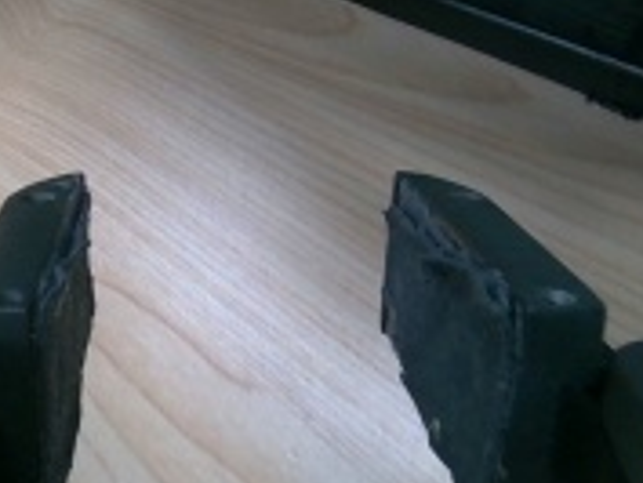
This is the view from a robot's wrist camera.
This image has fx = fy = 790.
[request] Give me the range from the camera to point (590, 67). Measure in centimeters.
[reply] 18.7cm
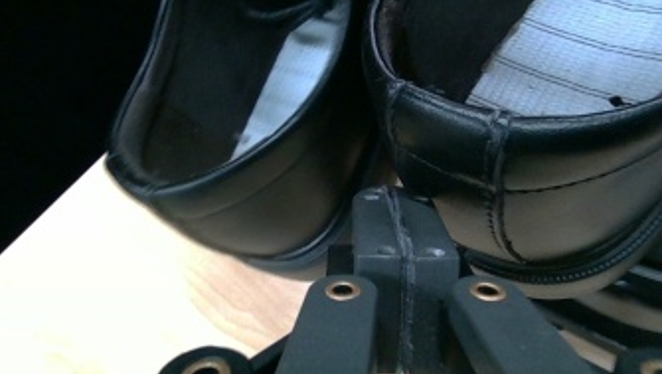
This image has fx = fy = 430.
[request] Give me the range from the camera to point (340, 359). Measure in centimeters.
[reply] 5.8cm
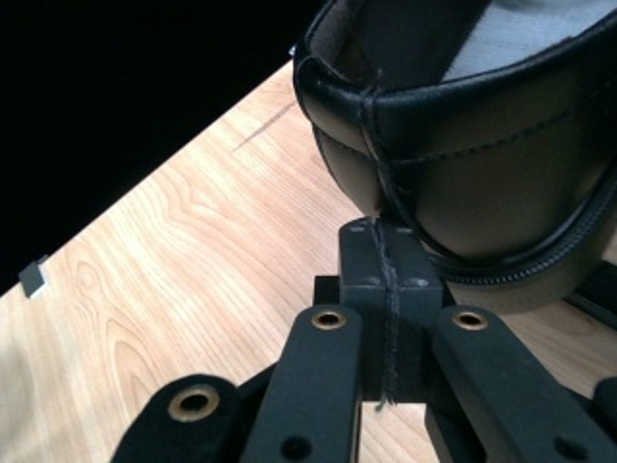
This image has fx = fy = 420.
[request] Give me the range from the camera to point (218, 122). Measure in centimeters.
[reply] 48.4cm
